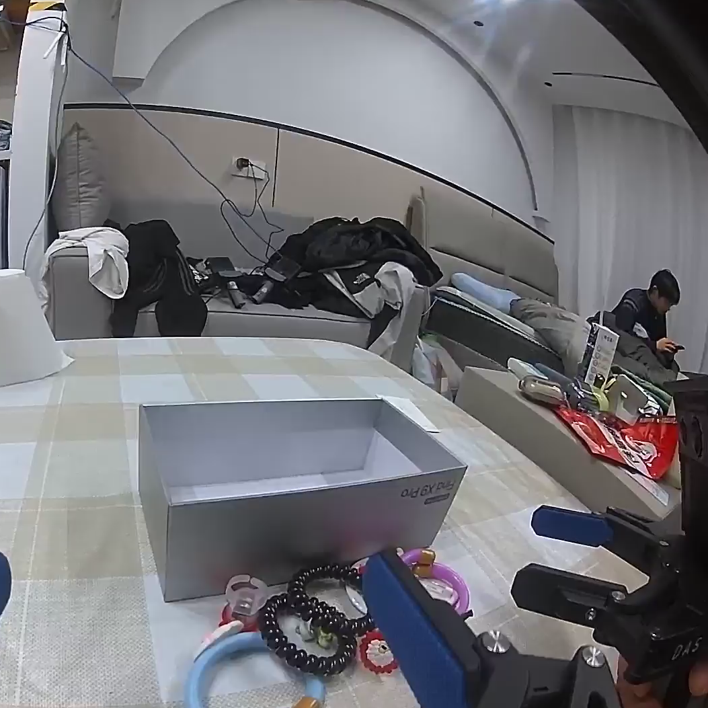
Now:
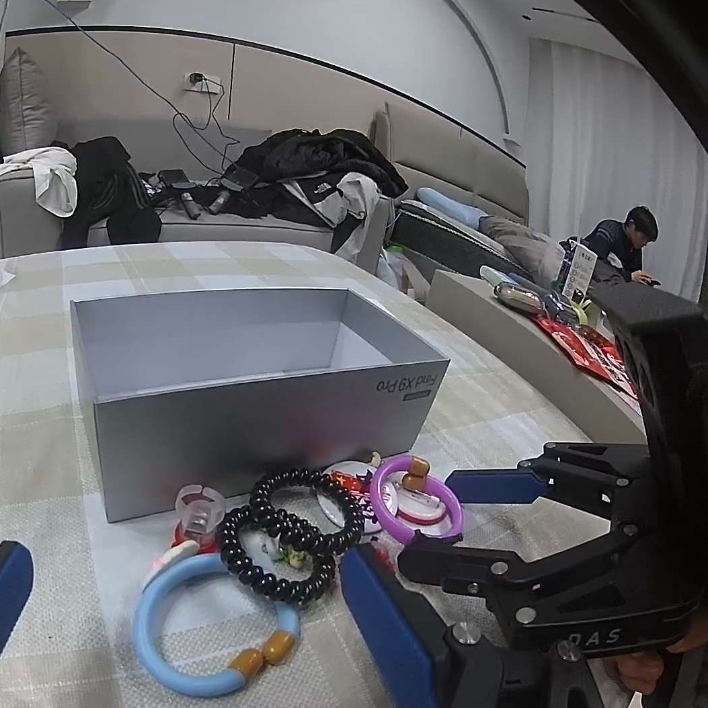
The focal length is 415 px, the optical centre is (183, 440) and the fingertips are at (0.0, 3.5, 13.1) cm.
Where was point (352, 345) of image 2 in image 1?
[383, 451]
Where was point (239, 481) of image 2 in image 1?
[279, 572]
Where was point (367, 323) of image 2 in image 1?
[397, 431]
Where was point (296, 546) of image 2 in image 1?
[325, 628]
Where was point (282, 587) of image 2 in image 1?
[311, 662]
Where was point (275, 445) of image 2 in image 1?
[312, 543]
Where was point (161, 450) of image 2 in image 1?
[217, 545]
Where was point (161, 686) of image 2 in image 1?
out of view
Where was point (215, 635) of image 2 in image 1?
[252, 698]
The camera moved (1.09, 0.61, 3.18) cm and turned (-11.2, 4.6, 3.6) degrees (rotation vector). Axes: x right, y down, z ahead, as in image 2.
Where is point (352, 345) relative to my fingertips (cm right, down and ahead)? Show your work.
Same point in image 1: (383, 451)
Lens distortion: too large to triangulate
Depth ≈ 26.0 cm
Right of the camera ≈ 11.4 cm
Down from the camera ≈ -6.4 cm
Offset = (right, down, depth) − fingertips = (11.4, -6.4, 26.0) − (0.0, 3.5, 13.1) = (11.4, -9.9, 12.9) cm
Would closing now pinch that exact spot? no
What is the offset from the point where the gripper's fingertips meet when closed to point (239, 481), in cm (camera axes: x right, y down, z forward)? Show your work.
Same point in image 1: (279, 572)
Lens distortion: small
With the camera's turn undone = (279, 572) rotated by (11.2, -4.6, -3.6) degrees = (246, 481)
Shift in x = 246 − 239 = 7 px, too small to triangulate
Depth ≈ 18.5 cm
Right of the camera = (x − centre x) × depth ÷ focal length = (239 − 183) × 18.5 ÷ 415 = 2.5 cm
Down from the camera = (y − centre y) × depth ÷ focal length = (481 − 440) × 18.5 ÷ 415 = 1.8 cm
Offset = (right, down, depth) − fingertips = (2.5, 1.8, 18.5) − (0.0, 3.5, 13.1) = (2.5, -1.7, 5.4) cm
Would closing now pinch that exact spot? no
